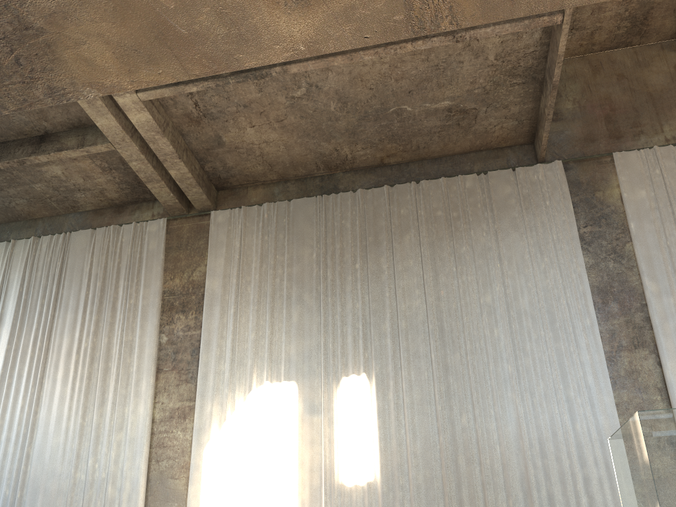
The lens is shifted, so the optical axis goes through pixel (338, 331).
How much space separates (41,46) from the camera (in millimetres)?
3454

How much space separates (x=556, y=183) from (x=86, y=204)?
10.8m

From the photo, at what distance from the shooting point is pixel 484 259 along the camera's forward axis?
11.5 metres

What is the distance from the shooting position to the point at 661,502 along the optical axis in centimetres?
5152

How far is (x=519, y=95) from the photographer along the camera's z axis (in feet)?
36.7

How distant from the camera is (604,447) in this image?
969 centimetres

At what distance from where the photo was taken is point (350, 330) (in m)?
11.4

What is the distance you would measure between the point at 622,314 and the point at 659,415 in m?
43.9

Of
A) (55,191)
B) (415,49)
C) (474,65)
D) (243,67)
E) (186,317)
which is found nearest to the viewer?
(243,67)

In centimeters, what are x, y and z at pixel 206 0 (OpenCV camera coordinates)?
(-72, -183, 321)

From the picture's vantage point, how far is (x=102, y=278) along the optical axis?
43.1 feet

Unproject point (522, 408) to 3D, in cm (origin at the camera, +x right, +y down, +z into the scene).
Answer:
(326, 135, 1024)

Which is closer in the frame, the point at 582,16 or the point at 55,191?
the point at 582,16

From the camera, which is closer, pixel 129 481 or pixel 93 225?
pixel 129 481

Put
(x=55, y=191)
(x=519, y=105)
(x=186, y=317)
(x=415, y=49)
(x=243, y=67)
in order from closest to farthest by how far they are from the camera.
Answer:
(x=243, y=67) → (x=415, y=49) → (x=519, y=105) → (x=186, y=317) → (x=55, y=191)

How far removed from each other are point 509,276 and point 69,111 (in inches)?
359

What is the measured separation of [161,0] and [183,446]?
9.38 meters

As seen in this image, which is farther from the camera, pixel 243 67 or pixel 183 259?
pixel 183 259

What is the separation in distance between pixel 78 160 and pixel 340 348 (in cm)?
709

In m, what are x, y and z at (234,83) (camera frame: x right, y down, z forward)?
(-1.79, -4.30, 10.04)

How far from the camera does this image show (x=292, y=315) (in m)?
11.8

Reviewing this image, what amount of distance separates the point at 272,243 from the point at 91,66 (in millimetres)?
8974

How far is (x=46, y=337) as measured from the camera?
503 inches
